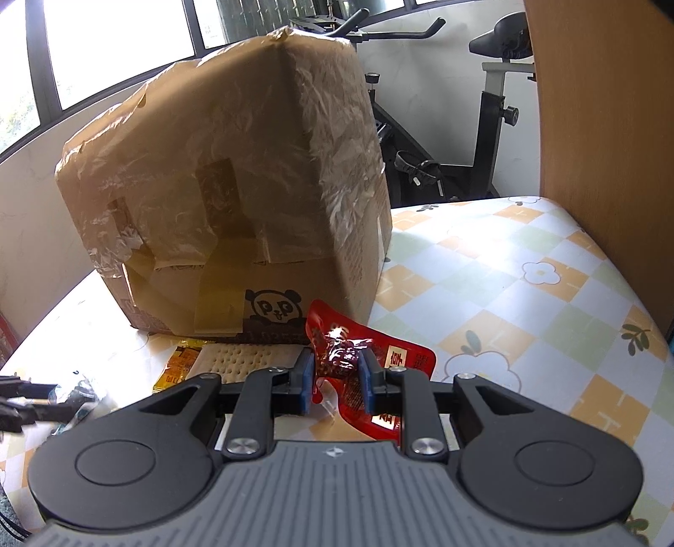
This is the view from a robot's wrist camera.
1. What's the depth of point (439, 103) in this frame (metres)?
1.063 m.
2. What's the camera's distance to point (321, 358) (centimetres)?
That's 14.0 cm.
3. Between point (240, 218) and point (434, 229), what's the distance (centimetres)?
They're about 26.4 cm apart.
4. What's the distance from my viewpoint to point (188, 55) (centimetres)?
Its depth is about 105.7 cm.
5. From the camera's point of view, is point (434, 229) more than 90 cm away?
No.
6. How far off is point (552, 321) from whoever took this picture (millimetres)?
About 206 mm.
